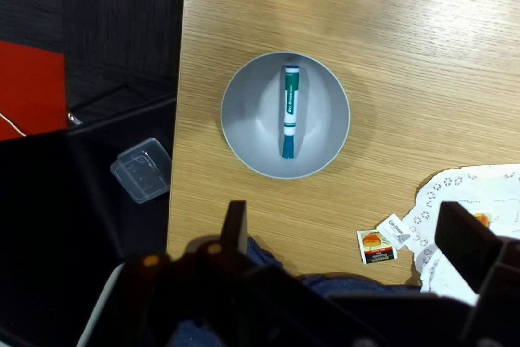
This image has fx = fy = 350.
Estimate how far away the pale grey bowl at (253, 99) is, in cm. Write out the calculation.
Real span ≈ 17.1 cm
Edges: (221, 115), (349, 115)
Apparent span = 349 − 221 = 128 px
Distance = focal length × real span ÷ apparent span = 350 × 17.1 ÷ 128 = 46.8 cm
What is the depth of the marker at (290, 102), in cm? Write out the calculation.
Real span ≈ 13.1 cm
Edges: (289, 158), (292, 65)
Apparent span = √((292 − 289)² + (158 − 65)²) = 93 px
Distance = focal length × real span ÷ apparent span = 350 × 13.1 ÷ 93 = 49.3 cm
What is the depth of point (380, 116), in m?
0.515
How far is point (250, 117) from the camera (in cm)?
52.5
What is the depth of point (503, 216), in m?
0.545
